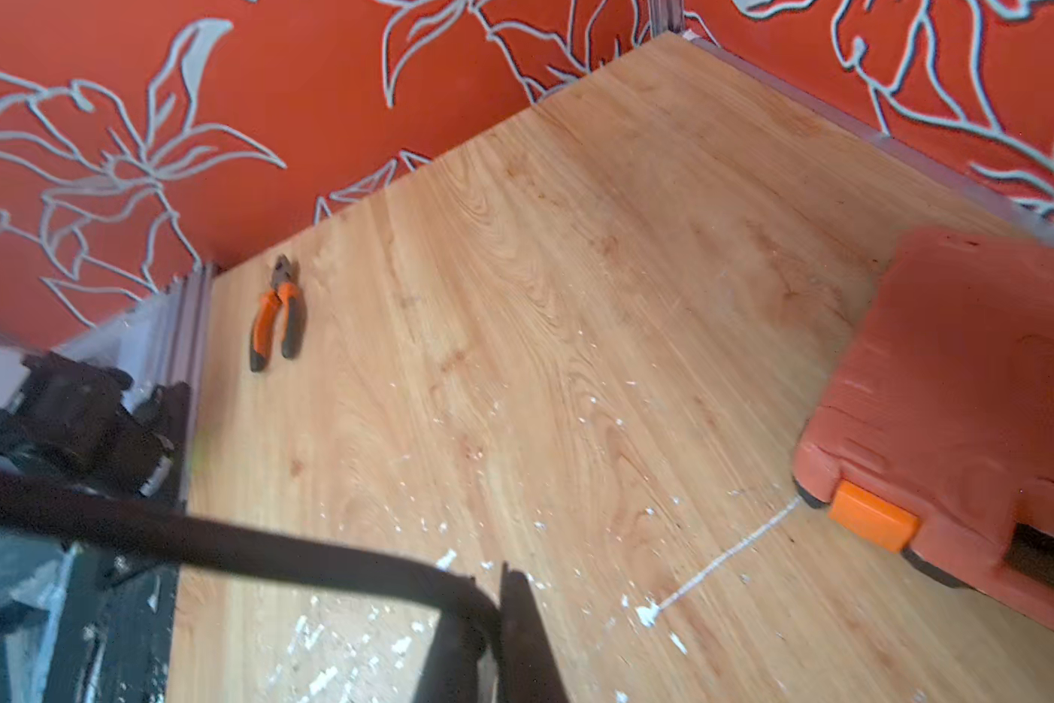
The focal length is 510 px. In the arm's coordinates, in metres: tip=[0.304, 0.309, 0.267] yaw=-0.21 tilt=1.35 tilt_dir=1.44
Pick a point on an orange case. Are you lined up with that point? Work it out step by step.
Orange case: pixel (1032, 381)
Going straight down, the gripper lands at: (493, 602)
Offset right in the image: about 0.232 m
Offset up in the image: about 0.143 m
Image right, in the arm's axes = (cos(yaw), sin(yaw)) = (cos(-0.21), sin(-0.21)) = (0.978, -0.208)
Image up, in the arm's axes = (-sin(yaw), cos(yaw)) = (0.208, 0.978)
Move = offset right * image right + offset up * image up = 0.232 * (0.978, -0.208) + 0.143 * (0.208, 0.978) = (0.257, 0.092) m
New position = tip + move = (0.304, 0.309) + (0.257, 0.092) = (0.561, 0.401) m
Length of the move = sqrt(0.257^2 + 0.092^2) = 0.273 m
Lined up (within 0.02 m)? 0.273 >= 0.02, so no
